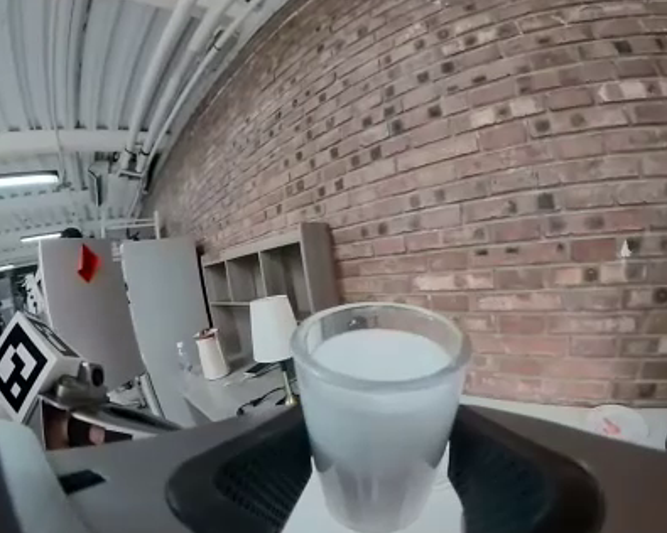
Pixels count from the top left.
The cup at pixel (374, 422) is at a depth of 59 mm.
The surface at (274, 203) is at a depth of 1159 mm.
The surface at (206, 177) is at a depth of 1702 mm.
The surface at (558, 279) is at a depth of 449 mm.
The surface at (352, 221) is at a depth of 857 mm.
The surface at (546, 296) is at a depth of 470 mm.
